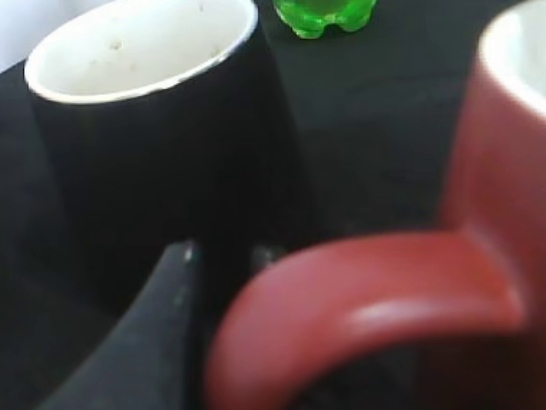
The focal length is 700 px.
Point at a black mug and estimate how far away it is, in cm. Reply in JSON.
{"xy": [161, 105], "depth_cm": 19.7}
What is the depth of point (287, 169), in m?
0.23
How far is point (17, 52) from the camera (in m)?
0.45
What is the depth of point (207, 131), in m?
0.20
